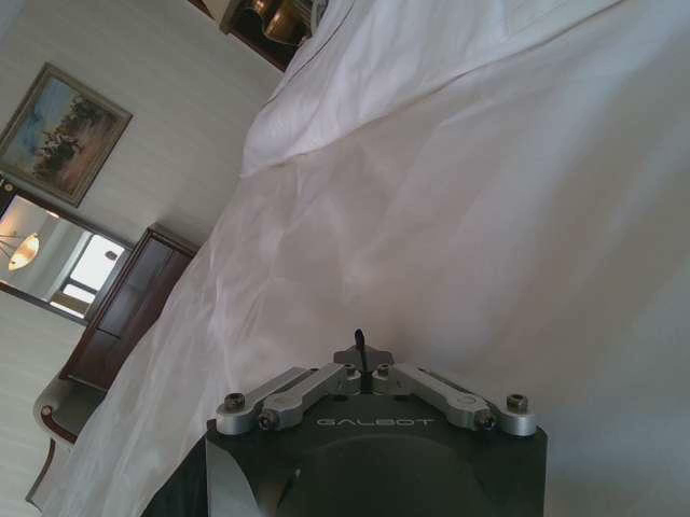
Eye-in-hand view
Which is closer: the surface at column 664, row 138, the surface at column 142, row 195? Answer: The closer one is the surface at column 664, row 138.
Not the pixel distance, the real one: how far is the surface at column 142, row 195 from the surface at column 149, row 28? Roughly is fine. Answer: My estimate is 4 ft.
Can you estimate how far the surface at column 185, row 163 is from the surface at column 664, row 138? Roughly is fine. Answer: It's about 11 ft.
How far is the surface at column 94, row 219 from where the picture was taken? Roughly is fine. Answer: 10 ft from the camera.
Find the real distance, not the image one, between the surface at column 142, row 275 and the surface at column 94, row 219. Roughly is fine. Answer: Looks like 2 ft.
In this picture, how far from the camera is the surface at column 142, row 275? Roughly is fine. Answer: About 9 ft from the camera.
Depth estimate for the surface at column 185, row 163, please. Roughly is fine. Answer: It's about 10 ft away.
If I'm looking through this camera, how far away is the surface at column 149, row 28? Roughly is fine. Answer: 10 ft.
